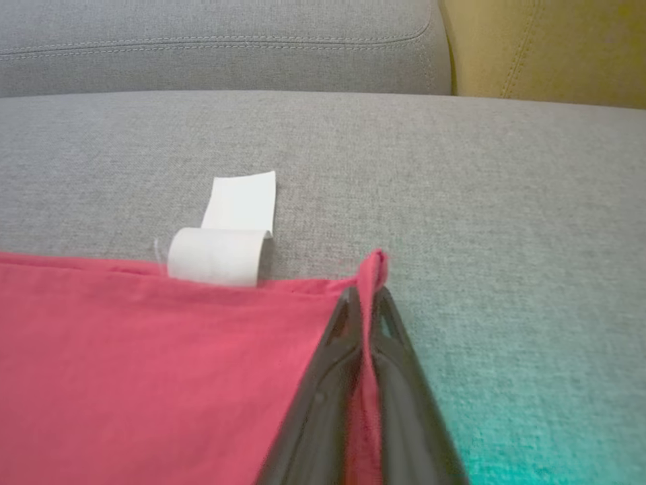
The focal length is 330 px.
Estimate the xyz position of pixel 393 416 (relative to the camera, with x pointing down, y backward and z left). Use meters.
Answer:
(0.033, -0.059, -0.013)

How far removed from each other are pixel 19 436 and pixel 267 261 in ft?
0.249

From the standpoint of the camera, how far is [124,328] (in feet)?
0.326

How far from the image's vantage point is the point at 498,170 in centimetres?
14.2

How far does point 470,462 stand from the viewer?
72 mm

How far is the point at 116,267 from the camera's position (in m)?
0.115

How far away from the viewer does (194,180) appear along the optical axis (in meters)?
0.145

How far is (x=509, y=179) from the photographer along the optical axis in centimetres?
13.7

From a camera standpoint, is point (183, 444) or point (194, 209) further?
point (194, 209)

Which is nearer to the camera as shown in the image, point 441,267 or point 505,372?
point 505,372

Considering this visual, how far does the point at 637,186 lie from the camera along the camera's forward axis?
0.435 ft

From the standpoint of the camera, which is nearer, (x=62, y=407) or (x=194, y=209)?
(x=62, y=407)

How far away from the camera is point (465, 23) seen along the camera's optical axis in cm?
34.5

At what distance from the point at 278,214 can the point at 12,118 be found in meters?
0.180

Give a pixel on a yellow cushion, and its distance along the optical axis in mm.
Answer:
(601, 47), 239 mm

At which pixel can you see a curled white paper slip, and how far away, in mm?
[225,252], 108 mm

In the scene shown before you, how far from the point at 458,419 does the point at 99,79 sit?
426 mm

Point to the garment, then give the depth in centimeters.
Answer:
(131, 364), 9.3 centimeters

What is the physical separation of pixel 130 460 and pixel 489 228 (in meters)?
0.128

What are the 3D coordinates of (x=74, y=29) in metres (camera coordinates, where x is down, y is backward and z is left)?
(-0.206, -0.352, 0.240)
